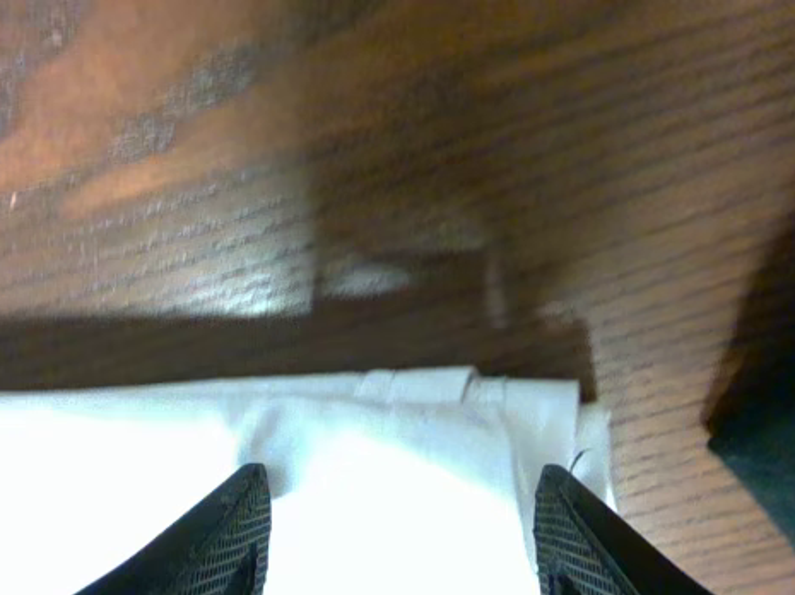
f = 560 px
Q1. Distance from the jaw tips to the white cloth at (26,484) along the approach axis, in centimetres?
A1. 2.3 centimetres

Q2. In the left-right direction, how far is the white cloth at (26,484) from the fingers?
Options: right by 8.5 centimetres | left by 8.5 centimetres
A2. left by 8.5 centimetres

